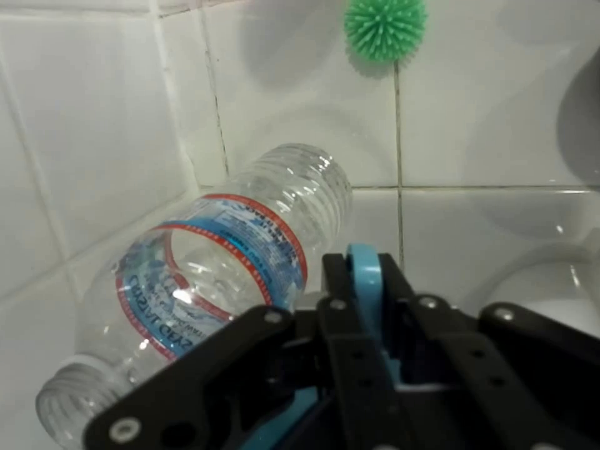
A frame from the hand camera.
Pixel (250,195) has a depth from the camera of 20.2 centimetres.
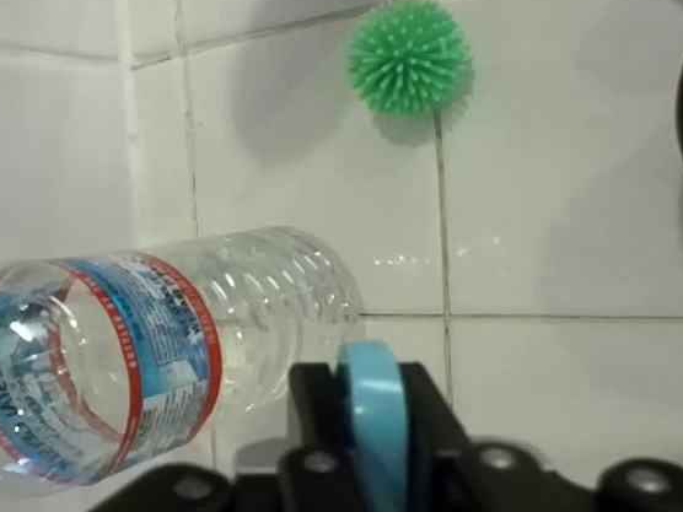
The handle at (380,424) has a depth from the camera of 15.0 centimetres.
